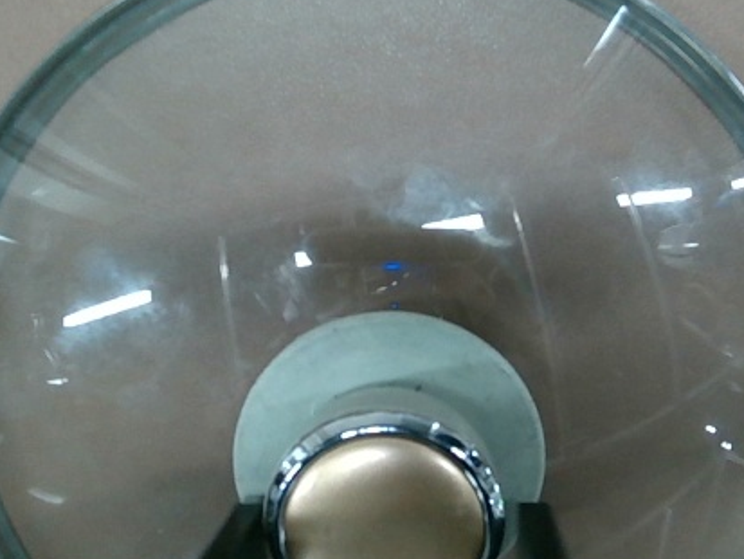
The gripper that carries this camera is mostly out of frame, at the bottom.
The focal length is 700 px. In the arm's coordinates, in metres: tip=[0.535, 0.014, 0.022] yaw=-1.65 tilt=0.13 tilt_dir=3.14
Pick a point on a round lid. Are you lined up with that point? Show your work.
Round lid: pixel (323, 125)
Where the gripper would land: (390, 537)
Offset right in the picture ≈ -0.015 m
Offset up in the picture ≈ 0.095 m
Picture right, in the arm's axes = (cos(yaw), sin(yaw)) = (cos(-1.65), sin(-1.65)) = (-0.079, -0.997)
Picture up, in the arm's axes = (-sin(yaw), cos(yaw)) = (0.997, -0.079)
Move = offset right × picture right + offset up × picture up = -0.015 × (-0.079, -0.997) + 0.095 × (0.997, -0.079) = (0.096, 0.007) m
Target = tip + move = (0.535, 0.014) + (0.096, 0.007) = (0.631, 0.021) m
Distance to move = √(0.096² + 0.007²) = 0.096 m
Lined up (within 0.02 m)? 0.096 ≥ 0.02, so no
